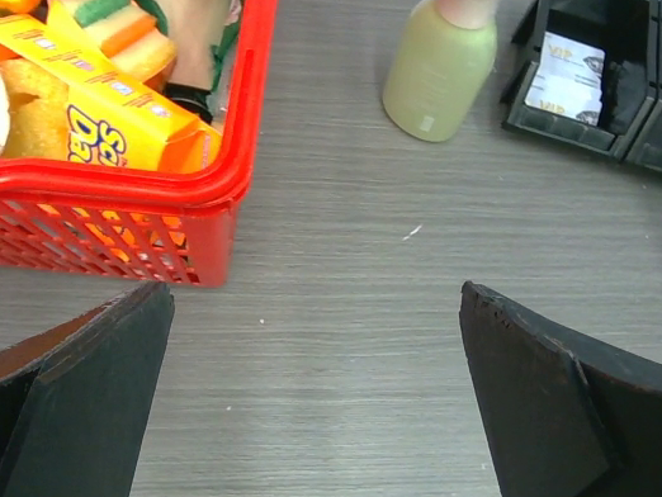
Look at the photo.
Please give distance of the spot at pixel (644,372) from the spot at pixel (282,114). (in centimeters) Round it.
about 45 cm
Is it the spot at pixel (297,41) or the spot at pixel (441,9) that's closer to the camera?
the spot at pixel (441,9)
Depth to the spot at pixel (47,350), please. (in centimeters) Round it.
about 9 cm
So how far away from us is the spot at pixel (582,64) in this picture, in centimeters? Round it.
about 53 cm
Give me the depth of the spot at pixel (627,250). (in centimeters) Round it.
about 48 cm
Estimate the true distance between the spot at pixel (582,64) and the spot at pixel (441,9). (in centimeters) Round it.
about 25 cm
